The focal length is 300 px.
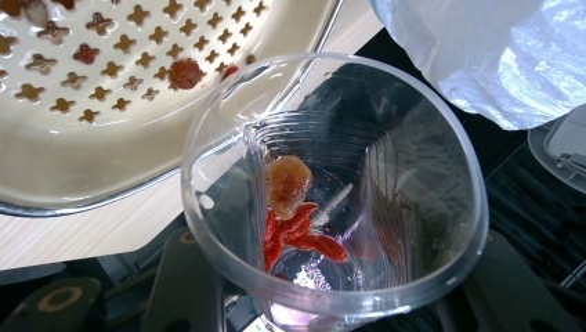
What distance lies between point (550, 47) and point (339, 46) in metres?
0.370

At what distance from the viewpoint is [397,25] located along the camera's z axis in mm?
202

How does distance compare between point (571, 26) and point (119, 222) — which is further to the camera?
point (119, 222)

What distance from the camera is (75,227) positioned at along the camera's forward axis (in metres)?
0.301

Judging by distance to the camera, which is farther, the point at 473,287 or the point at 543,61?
the point at 543,61

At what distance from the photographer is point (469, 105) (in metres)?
0.219

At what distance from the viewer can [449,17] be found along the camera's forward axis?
16.2 cm

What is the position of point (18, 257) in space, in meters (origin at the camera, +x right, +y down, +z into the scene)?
(-0.249, 0.084, 0.272)

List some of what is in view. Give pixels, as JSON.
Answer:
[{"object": "clear plastic cup", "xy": [332, 199]}, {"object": "strainer", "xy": [104, 139]}]

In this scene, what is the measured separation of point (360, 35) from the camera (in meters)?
0.514

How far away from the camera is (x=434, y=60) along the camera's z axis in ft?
0.621

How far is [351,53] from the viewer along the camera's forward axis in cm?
54.3

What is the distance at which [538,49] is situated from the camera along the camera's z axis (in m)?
0.145

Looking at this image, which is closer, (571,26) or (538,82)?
(571,26)

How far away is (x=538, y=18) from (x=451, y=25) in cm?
3.9

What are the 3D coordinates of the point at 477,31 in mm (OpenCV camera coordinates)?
(96, -70, 154)

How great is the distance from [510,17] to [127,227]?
0.417 m

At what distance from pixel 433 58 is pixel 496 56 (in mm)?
39
